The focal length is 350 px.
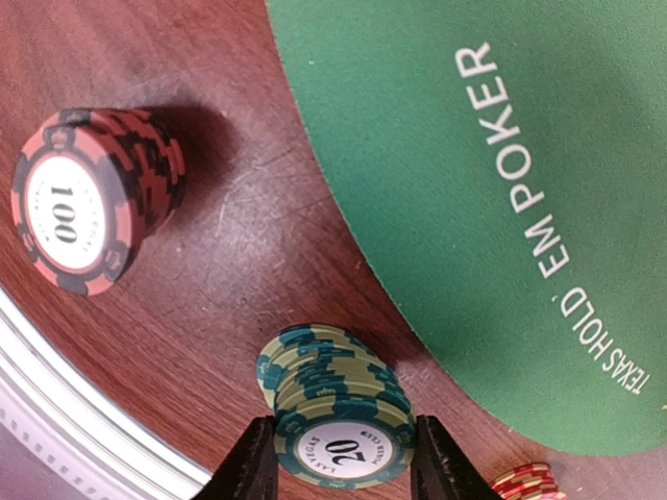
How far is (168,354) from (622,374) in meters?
0.183

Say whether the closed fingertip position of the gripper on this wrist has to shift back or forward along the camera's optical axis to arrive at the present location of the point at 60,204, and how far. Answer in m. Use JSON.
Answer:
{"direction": "back", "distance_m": 0.032}

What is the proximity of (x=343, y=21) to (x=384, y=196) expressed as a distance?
4.7cm

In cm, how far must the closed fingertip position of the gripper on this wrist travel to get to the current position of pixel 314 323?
3.6

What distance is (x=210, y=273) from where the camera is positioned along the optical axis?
10.2 cm

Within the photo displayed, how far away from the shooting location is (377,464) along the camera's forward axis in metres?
0.085

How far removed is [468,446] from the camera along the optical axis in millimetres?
125

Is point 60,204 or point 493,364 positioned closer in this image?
point 60,204

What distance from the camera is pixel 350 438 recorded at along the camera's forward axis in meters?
0.082

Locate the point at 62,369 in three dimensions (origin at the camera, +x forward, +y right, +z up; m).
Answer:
(0.121, -0.127, -0.056)

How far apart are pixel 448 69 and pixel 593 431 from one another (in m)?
0.167

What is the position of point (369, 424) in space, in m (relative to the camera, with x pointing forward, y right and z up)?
(0.080, 0.008, -0.044)

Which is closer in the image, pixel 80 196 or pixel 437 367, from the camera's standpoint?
pixel 80 196

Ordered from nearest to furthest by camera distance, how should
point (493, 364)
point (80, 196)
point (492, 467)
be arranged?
point (80, 196) → point (493, 364) → point (492, 467)

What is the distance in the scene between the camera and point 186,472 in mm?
138

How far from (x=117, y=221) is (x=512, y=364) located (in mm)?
122

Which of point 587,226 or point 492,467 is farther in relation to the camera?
point 492,467

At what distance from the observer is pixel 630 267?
0.094 metres

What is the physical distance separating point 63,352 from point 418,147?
16.1 cm

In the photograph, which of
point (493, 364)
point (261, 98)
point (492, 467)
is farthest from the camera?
point (492, 467)

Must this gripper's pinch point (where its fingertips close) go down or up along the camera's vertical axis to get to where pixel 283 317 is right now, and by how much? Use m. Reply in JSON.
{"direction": "up", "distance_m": 0.033}

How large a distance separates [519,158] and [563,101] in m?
0.022

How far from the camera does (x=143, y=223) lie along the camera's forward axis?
6.8 centimetres

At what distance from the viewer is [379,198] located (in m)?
0.091

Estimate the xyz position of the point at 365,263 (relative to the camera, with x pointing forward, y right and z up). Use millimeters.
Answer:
(99, 7, -4)

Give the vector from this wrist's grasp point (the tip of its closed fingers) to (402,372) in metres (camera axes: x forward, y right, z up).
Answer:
(0.019, 0.020, 0.013)

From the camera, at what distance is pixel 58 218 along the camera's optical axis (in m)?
0.061
